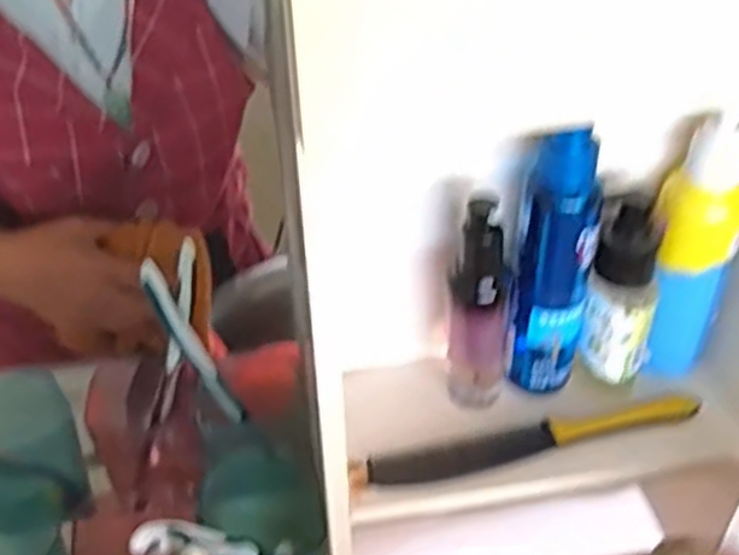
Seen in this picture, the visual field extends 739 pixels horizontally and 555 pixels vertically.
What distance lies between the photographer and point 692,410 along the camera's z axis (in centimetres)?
45.4

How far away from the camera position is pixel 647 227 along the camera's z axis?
1.351 feet

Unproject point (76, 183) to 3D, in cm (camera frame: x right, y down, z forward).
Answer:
(-25.2, -8.0, 74.4)

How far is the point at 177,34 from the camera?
0.765m

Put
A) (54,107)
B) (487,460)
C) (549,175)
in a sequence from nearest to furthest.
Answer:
(549,175) < (487,460) < (54,107)

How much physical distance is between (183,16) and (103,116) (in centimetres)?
12.0

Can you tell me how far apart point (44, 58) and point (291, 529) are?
431mm

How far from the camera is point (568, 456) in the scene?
435mm

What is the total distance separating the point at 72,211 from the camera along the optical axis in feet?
2.491

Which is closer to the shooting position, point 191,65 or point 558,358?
point 558,358

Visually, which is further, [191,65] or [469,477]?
[191,65]

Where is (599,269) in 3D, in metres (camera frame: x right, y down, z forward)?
(0.116, -0.004, 0.434)

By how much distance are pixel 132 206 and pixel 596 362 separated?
485mm

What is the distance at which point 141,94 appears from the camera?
29.82 inches

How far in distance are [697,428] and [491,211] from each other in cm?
17.0

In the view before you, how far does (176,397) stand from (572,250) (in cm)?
27.5

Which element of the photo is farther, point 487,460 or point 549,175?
point 487,460

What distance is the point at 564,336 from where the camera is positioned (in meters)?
0.448

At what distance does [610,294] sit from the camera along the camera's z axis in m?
0.437

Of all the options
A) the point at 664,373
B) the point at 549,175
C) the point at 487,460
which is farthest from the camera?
the point at 664,373

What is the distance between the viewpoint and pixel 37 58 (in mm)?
701

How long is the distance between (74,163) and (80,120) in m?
0.038

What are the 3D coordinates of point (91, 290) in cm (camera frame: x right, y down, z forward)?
(-23.2, 1.1, 71.9)
